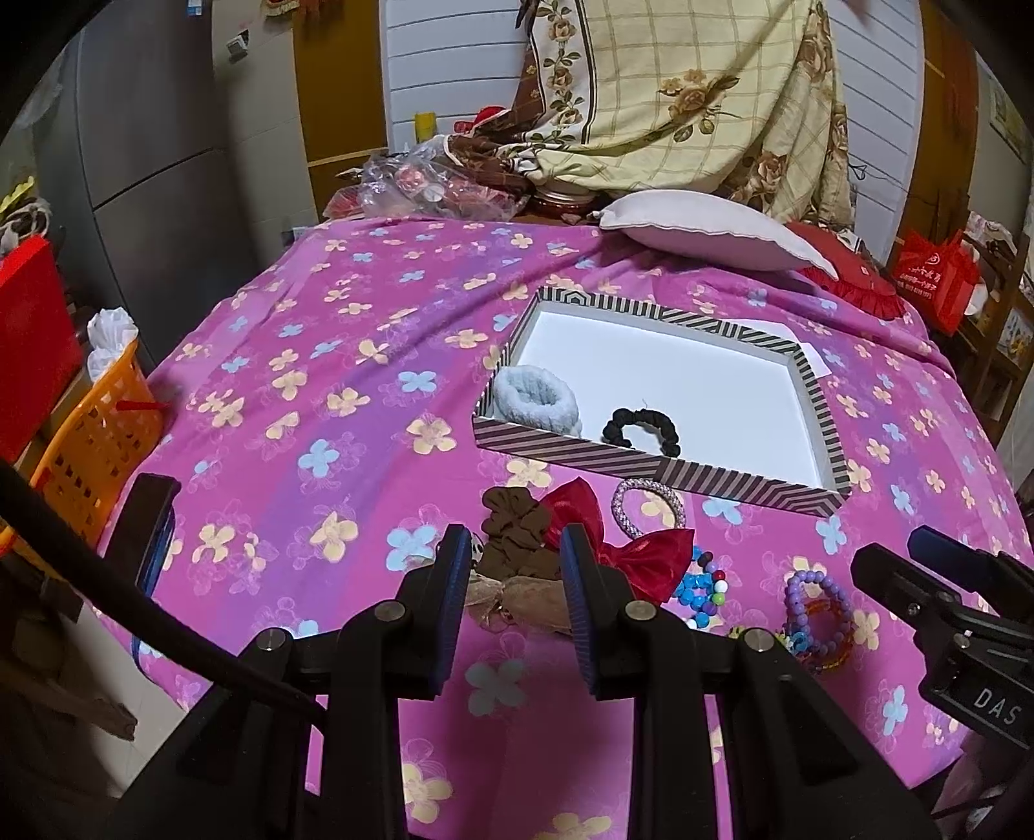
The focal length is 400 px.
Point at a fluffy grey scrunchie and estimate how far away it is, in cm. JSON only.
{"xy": [529, 395], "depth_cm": 31.5}
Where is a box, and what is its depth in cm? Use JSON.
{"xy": [741, 395], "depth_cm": 37.5}
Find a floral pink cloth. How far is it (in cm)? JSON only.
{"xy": [321, 450], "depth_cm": 32.9}
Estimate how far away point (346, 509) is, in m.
0.28
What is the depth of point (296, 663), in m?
0.06
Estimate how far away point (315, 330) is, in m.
0.47
